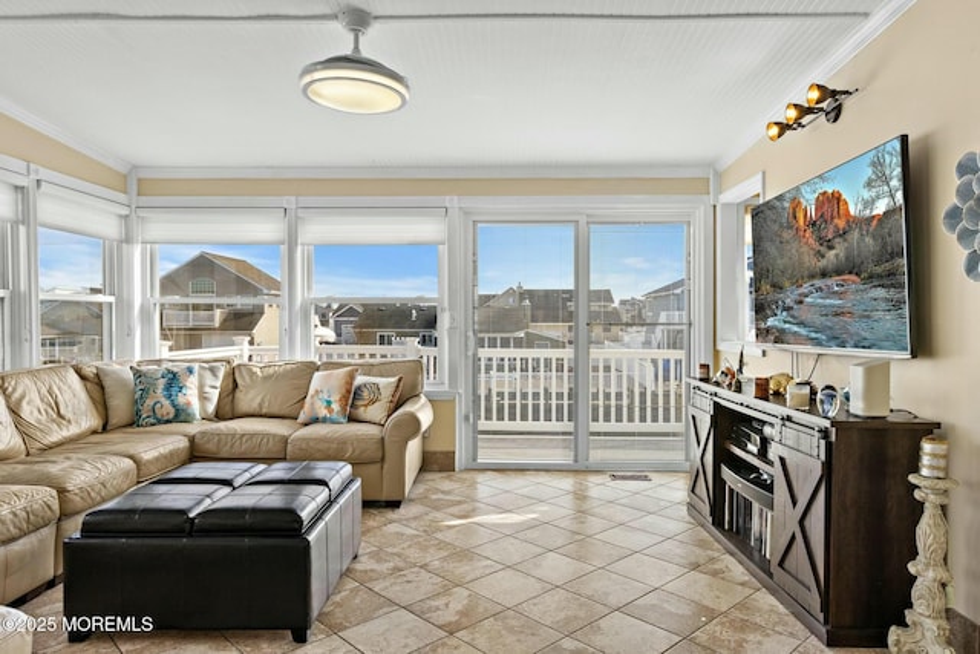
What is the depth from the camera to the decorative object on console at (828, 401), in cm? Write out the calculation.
Opposite edges: (828, 384), (828, 418)
Physical size across the view ≈ 13.4 cm
Apparent size = 418 − 384 = 34 px
Focal length ≈ 600 px
Depth = focal length × physical size ÷ apparent size = 600 × 13.4 ÷ 34 = 236.5 cm
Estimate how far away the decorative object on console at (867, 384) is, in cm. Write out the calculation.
Opposite edges: (869, 359), (869, 417)
Physical size across the view ≈ 21.4 cm
Apparent size = 417 − 359 = 58 px
Depth = focal length × physical size ÷ apparent size = 600 × 21.4 ÷ 58 = 221.4 cm
